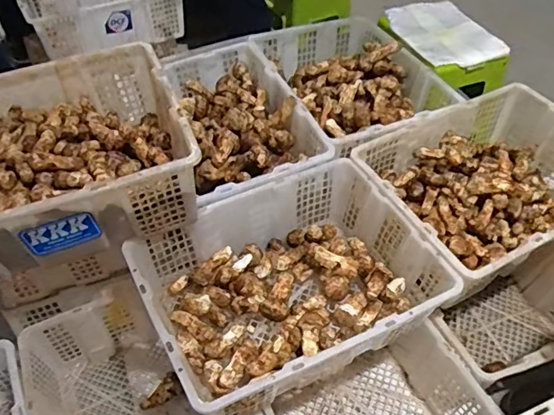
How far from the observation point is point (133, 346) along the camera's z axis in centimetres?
106.4

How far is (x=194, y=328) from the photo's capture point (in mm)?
868

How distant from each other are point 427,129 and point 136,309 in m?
0.73

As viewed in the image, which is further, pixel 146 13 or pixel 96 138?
pixel 146 13

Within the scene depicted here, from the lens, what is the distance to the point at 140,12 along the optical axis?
5.190 feet

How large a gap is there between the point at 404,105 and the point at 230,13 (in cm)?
83.3

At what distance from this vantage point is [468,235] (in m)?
0.95

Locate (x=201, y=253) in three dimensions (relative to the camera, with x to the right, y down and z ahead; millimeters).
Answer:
(-150, 92, 937)

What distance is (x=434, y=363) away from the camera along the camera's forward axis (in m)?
0.90

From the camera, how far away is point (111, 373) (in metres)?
1.00

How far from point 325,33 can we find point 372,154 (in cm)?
58.3

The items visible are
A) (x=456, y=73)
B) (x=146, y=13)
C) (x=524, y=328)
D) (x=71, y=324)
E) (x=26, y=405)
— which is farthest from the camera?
(x=146, y=13)

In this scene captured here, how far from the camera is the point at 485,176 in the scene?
995 millimetres

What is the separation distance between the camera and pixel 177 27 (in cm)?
170.6

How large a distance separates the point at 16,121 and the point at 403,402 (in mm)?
937

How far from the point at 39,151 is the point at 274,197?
0.43 meters

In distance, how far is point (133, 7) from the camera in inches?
61.48

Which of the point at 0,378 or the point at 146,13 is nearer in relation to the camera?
the point at 0,378

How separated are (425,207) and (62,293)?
770mm

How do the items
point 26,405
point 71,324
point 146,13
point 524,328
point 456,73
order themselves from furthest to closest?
point 146,13
point 456,73
point 524,328
point 71,324
point 26,405

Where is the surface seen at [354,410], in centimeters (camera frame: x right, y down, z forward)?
(15.9, 41.8, 95.8)

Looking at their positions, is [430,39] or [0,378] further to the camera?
[430,39]

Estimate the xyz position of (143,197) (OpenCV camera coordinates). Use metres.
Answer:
(-0.212, -0.013, 0.763)
